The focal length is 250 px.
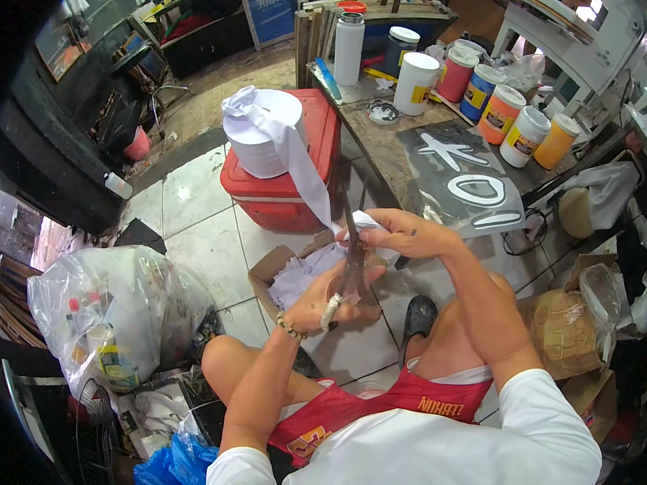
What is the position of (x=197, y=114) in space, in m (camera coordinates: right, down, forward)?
(-0.860, -0.829, 1.337)

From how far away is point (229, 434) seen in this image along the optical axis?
0.295 metres

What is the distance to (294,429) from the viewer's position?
0.388 meters

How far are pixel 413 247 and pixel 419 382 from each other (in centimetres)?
31.9

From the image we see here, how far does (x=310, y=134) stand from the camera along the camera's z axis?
0.684 metres

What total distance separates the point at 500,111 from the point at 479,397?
0.690 m

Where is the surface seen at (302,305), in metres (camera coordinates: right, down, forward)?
(-0.031, 0.091, 0.355)

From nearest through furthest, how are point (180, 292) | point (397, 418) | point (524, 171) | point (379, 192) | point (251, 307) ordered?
point (397, 418)
point (524, 171)
point (180, 292)
point (251, 307)
point (379, 192)

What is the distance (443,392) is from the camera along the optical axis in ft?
1.227

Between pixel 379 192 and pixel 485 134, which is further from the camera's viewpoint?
pixel 379 192

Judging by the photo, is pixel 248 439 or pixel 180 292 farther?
pixel 180 292

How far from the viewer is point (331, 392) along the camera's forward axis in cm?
48.6

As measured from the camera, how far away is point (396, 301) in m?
0.800

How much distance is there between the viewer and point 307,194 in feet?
2.057

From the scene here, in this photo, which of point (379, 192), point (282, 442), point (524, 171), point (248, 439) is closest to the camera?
point (248, 439)

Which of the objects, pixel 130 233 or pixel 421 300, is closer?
pixel 421 300

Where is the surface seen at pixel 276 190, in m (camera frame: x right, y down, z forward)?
(-0.123, -0.133, 0.623)

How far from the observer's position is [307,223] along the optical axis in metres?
0.800

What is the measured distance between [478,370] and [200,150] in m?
1.415

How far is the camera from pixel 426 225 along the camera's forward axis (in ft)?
1.001

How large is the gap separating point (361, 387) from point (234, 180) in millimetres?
736

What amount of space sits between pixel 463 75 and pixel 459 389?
82.7 centimetres

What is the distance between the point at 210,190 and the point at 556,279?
5.295 feet
